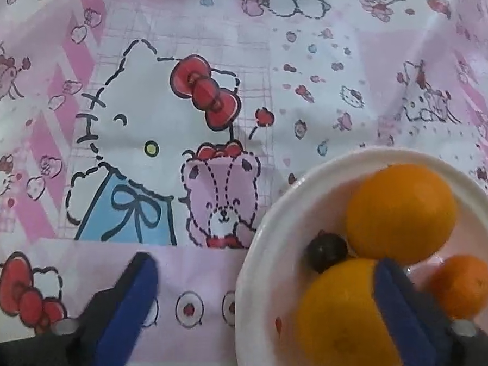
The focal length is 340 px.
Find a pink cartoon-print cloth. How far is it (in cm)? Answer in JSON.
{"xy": [124, 59], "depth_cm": 19.8}
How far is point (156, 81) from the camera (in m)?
0.197
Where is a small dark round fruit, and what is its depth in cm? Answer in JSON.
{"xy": [326, 248], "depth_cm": 17.8}
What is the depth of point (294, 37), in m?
0.234
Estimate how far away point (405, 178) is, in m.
0.158
